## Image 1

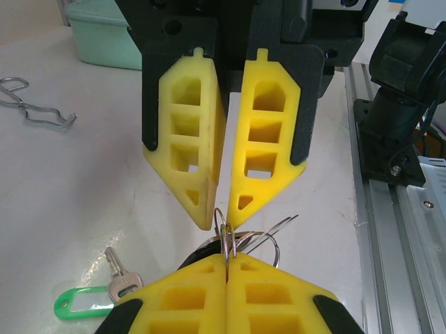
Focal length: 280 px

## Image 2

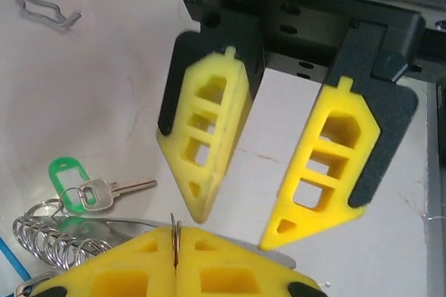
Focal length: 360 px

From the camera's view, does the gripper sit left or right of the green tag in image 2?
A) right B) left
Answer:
A
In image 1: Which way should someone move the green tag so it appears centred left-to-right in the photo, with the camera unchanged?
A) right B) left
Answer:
A
